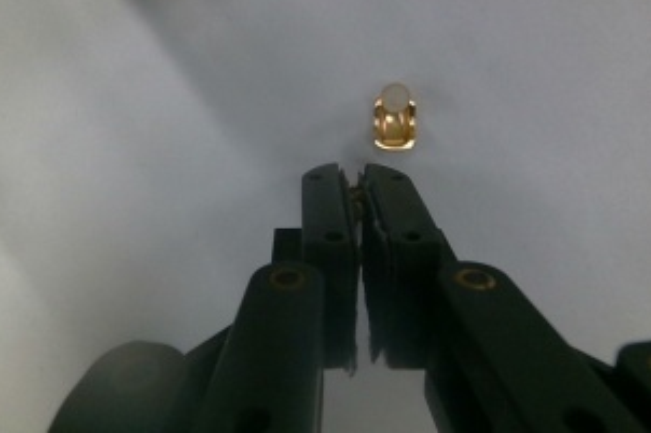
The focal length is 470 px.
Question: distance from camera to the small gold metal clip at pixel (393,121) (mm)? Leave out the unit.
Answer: 107

